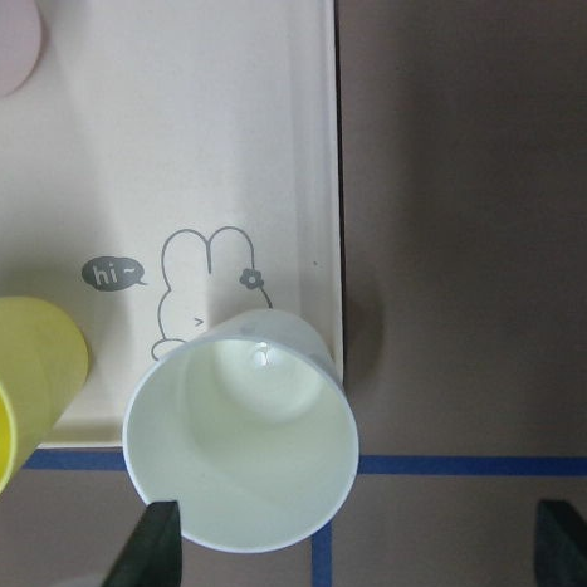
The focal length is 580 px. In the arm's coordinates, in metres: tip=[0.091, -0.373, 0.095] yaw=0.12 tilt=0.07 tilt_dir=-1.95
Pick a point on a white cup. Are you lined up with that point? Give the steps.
White cup: pixel (241, 445)
Going straight down, the gripper lands at: (360, 464)
Offset right in the picture ≈ -0.050 m
Offset up in the picture ≈ -0.018 m (as if seen from straight overhead; perspective puts the point's pixel above the landing spot)
Picture right, in the arm's axes = (cos(yaw), sin(yaw)) = (cos(0.12), sin(0.12)) = (0.993, 0.120)
Picture up, in the arm's axes = (-sin(yaw), cos(yaw)) = (-0.120, 0.993)
Move = offset right × picture right + offset up × picture up = -0.050 × (0.993, 0.120) + (-0.018) × (-0.120, 0.993) = (-0.047, -0.024) m
Goal = tip + move = (0.091, -0.373) + (-0.047, -0.024) = (0.044, -0.397) m
Distance to move = √((-0.047)² + (-0.024)²) = 0.053 m
Lined up (within 0.02 m)? 0.053 ≥ 0.02, so no
